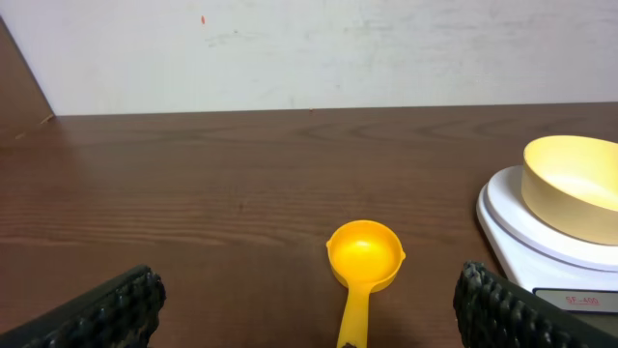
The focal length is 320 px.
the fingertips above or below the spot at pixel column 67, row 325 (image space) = Above
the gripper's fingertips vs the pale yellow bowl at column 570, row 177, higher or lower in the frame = Lower
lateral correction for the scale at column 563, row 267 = Right
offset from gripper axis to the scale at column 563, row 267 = Right by 20.5 centimeters / down by 10.7 centimeters
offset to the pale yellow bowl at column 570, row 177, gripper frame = Right by 26.1 centimeters / down by 6.8 centimeters / forward by 21.1 centimeters
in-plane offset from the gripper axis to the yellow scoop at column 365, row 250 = Right by 5.0 centimeters / down by 11.9 centimeters
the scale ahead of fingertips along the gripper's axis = 12.4 centimeters
